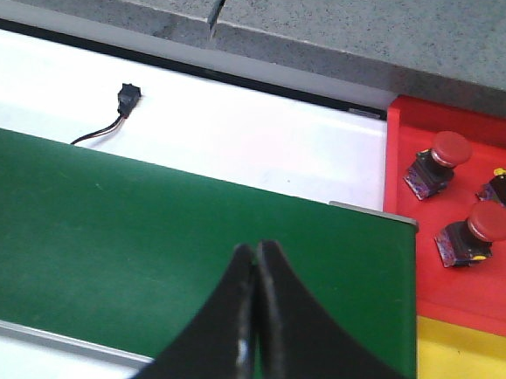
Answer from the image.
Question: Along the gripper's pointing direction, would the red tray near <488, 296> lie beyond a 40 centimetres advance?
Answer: no

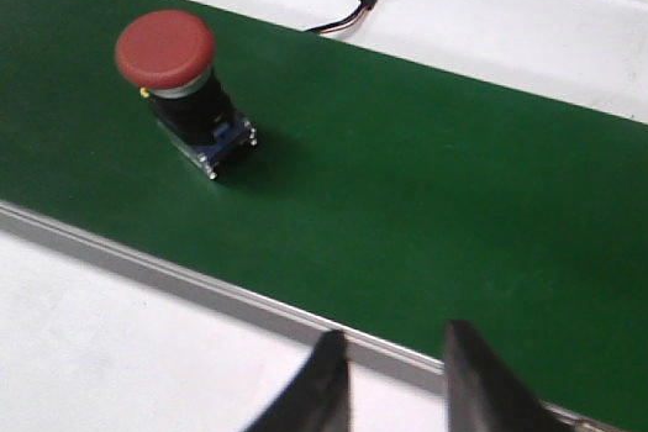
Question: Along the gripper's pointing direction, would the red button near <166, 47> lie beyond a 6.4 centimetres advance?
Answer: yes

